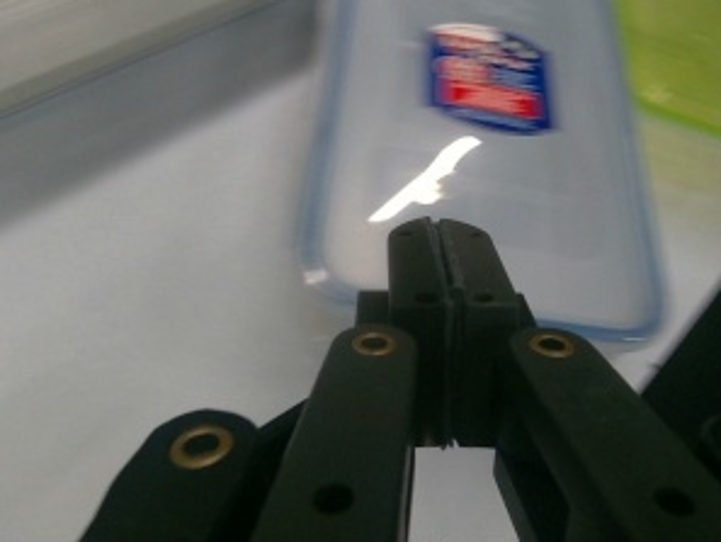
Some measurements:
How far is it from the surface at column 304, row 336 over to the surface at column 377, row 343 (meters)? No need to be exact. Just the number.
0.13
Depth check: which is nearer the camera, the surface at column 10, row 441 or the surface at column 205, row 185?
surface at column 10, row 441
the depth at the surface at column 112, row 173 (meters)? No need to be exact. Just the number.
0.23
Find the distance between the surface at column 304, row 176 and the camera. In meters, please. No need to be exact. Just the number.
0.25
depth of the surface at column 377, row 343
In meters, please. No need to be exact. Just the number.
0.08
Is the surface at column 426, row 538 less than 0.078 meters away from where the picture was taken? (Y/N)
N
